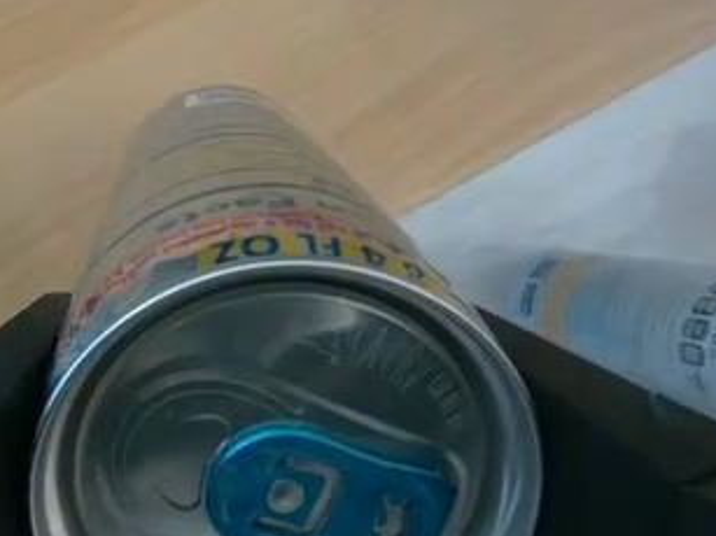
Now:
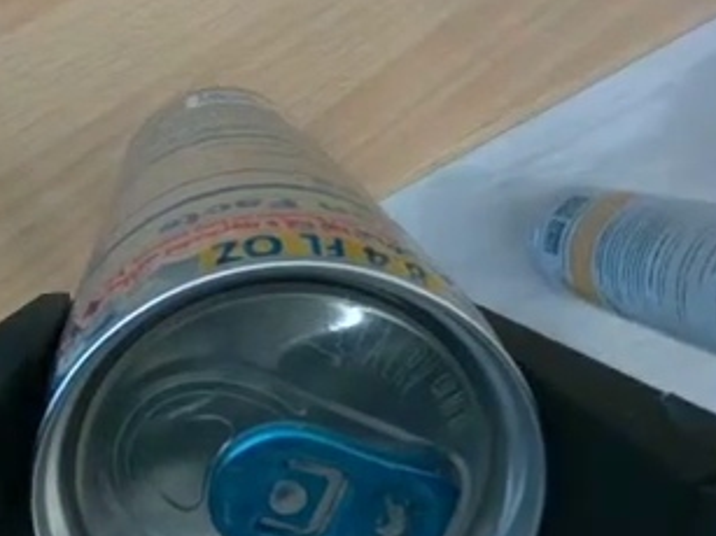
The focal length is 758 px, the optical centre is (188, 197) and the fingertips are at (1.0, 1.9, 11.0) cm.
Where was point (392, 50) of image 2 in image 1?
[346, 117]
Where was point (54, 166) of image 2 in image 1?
[48, 218]
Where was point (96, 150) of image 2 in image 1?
[87, 203]
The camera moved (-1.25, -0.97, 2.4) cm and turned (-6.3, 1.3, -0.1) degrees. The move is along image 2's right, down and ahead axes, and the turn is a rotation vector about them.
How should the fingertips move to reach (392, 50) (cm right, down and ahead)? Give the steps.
Match in image 1: (346, 117)
Lens distortion: small
Without the rotation = (346, 117) rotated by (6.3, -1.3, 0.1) degrees = (331, 32)
Disparity in x = 331 − 392 = -61 px
Pixels from centre = 331 − 188 = 143 px
Depth = (focal length × move right − pixels from centre × move ahead) / disparity = (758 × (-1.25) − 143 × 2.4) / (-61) = (-947.5 − 343.2) / (-61) = -1290.7 / (-61) = 21.2 cm
Right of the camera = (x − centre x) × depth / focal length = (392 − 188) × 21.2 / 758 = 5.7 cm
Down from the camera = (y − centre y) × depth / focal length = (50 − 197) × 21.2 / 758 = -4.1 cm
From the fingertips = (right, down, depth) − fingertips = (5.7, -4.1, 21.2) − (1.0, 1.9, 11.0) = (4.7, -6.0, 10.2) cm
If I closed now, would that point be between the fingertips? no
